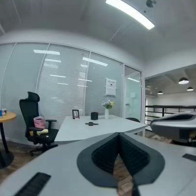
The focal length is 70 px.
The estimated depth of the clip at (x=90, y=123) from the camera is 876mm.
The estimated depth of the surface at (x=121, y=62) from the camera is 2092mm.
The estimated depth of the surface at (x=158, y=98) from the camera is 3478mm.
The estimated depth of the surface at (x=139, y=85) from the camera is 2405mm.
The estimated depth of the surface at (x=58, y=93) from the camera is 1580mm.
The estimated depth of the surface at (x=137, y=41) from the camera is 2134mm.
